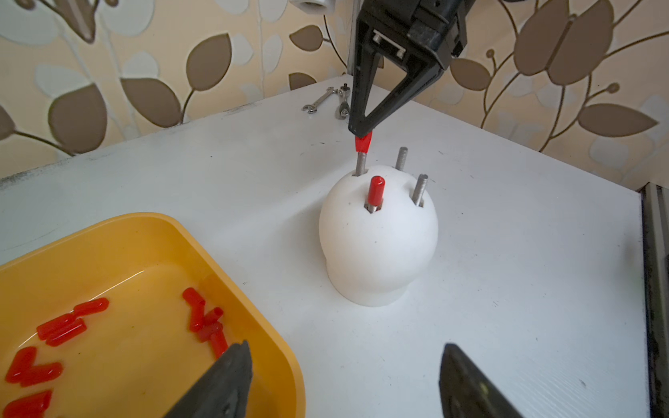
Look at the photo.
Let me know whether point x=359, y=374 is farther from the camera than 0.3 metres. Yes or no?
no
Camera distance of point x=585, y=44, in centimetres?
47.0 centimetres
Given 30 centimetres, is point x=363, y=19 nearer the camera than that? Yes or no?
yes
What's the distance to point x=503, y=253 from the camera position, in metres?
0.339 metres
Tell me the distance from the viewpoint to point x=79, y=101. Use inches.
16.1 inches
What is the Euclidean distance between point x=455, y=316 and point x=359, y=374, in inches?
4.6 inches
